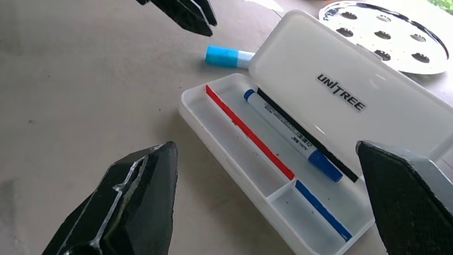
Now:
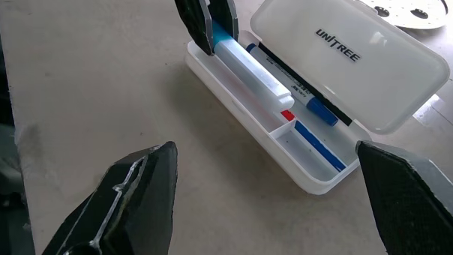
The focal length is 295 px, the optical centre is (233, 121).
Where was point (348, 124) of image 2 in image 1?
[354, 181]
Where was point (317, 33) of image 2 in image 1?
[319, 78]
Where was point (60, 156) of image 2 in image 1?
[35, 217]
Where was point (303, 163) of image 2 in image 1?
[306, 228]
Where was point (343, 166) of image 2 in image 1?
[348, 235]
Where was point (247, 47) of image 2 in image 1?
[244, 93]
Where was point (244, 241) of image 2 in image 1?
out of view
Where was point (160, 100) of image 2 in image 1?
hidden
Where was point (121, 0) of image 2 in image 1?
[117, 41]
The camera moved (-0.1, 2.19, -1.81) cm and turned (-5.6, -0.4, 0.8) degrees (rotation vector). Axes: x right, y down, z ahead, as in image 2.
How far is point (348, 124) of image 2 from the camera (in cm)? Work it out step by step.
Same point in image 1: (354, 181)
Lens distortion: small
Corrected for the turn = (354, 181) rotated by (5.6, 0.4, -0.8) degrees = (355, 150)
Parallax in y = 150 - 124 = 26 px
Pixels from centre = 150 - 121 = 29 px
Depth = (focal length * move down - pixels from centre * move ahead) / parallax = (295 * 2.19 - 29 * (-1.81)) / 26 = (646.05 - (-52.49)) / 26 = 698.54 / 26 = 26.9 cm
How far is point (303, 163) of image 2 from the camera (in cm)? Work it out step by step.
Same point in image 1: (306, 228)
Lens distortion: small
Corrected for the turn = (306, 228) rotated by (5.6, 0.4, -0.8) degrees = (307, 196)
Parallax in y = 196 - 163 = 33 px
Pixels from centre = 196 - 121 = 75 px
Depth = (focal length * move down - pixels from centre * move ahead) / parallax = (295 * 2.19 - 75 * (-1.81)) / 33 = (646.05 - (-135.75)) / 33 = 781.8 / 33 = 23.7 cm
